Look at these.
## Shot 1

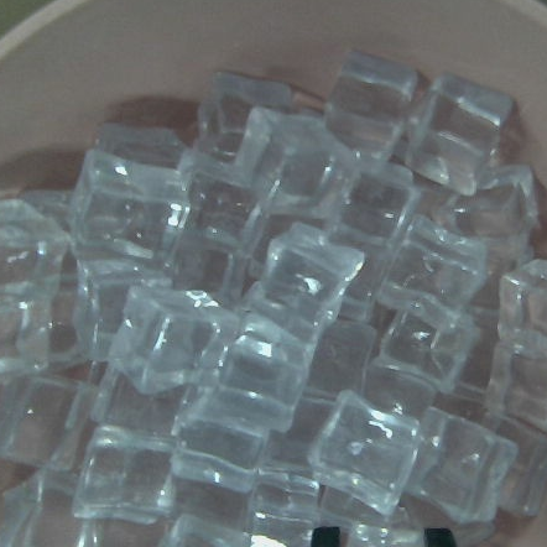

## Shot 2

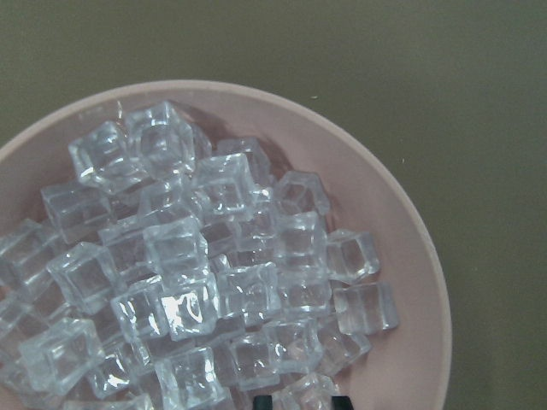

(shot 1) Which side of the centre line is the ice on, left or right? right
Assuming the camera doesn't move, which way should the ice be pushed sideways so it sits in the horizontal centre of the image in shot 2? left
